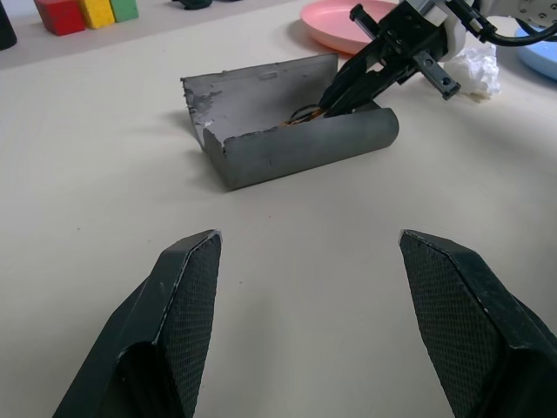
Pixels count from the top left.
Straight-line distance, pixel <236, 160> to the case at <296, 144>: 5 cm.
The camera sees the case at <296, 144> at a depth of 26 cm.
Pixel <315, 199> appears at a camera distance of 25 cm.
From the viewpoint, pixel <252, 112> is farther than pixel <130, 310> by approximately 25 cm.
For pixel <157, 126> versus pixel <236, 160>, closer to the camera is pixel <236, 160>.
